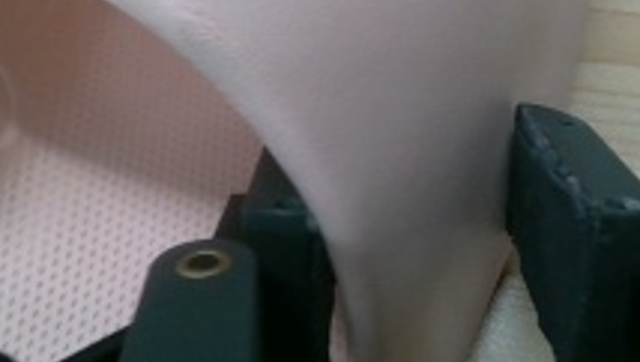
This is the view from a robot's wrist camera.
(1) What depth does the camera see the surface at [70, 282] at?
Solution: Approximately 13.2 cm
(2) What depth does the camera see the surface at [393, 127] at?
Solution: Approximately 7.7 cm
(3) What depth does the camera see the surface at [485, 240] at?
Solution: Approximately 9.6 cm
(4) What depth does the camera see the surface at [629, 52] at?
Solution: Approximately 13.0 cm
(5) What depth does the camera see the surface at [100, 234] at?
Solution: Approximately 13.6 cm
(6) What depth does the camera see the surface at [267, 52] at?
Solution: Approximately 6.8 cm
